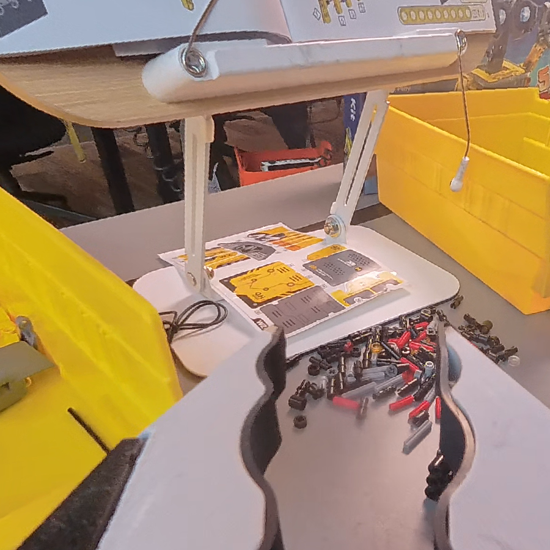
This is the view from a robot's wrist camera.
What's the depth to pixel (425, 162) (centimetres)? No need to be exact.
44cm.

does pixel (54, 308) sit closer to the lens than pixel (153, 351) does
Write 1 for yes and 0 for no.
0

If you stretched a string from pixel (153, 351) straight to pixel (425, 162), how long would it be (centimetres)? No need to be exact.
33cm.

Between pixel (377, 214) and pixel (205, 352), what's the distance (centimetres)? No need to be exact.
29cm.

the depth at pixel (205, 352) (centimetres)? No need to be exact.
33cm.

